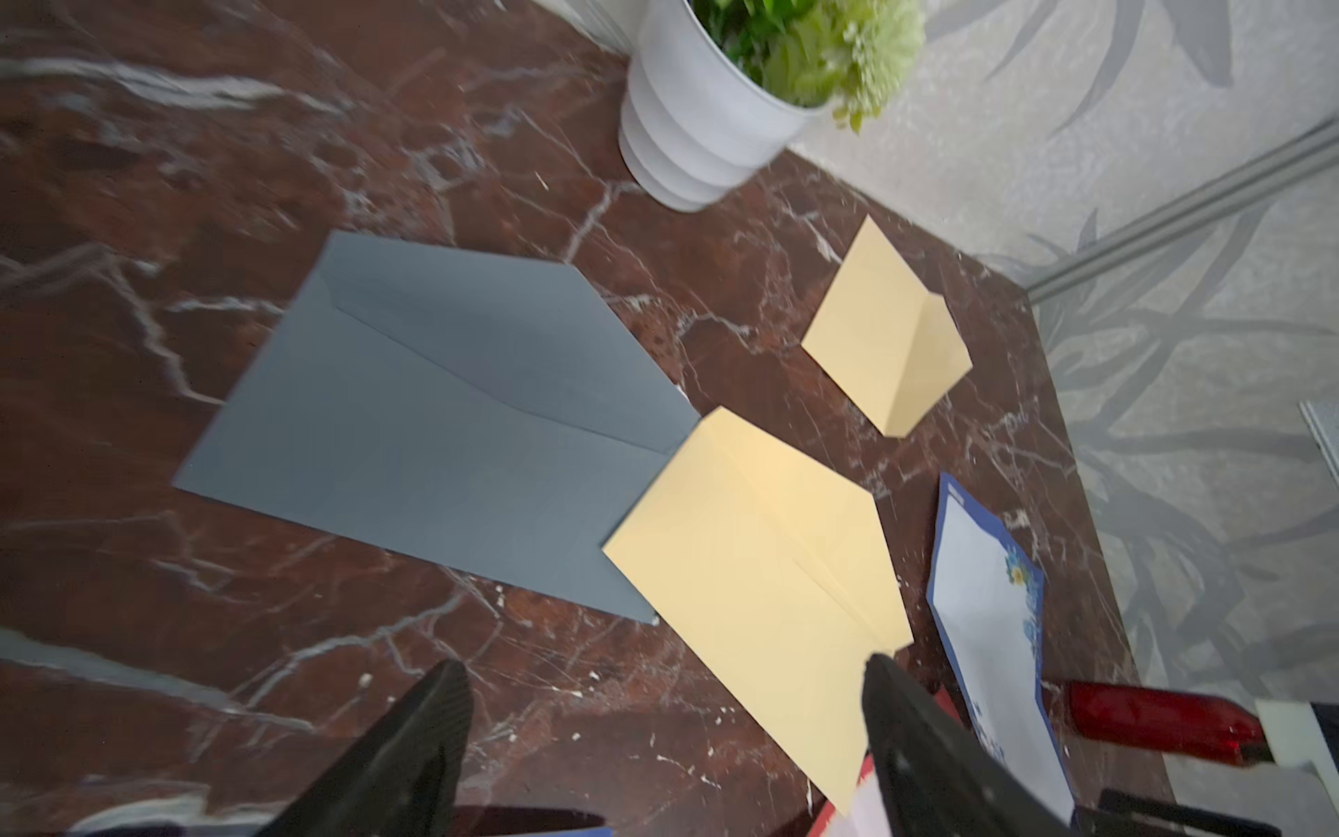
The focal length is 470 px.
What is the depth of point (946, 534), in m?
0.42
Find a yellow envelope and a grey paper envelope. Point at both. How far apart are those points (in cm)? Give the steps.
Yellow envelope: pixel (750, 547), depth ≈ 31.3 cm
Grey paper envelope: pixel (453, 416), depth ≈ 24.2 cm
Difference in the image plane ≈ 18.4 cm
Depth difference = 31.3 - 24.2 = 7.1 cm
Straight-line distance = √(difference in the image plane² + depth difference²) = √(18.4² + 7.1²) = 19.7 cm
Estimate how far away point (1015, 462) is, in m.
0.53
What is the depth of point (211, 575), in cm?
18.2
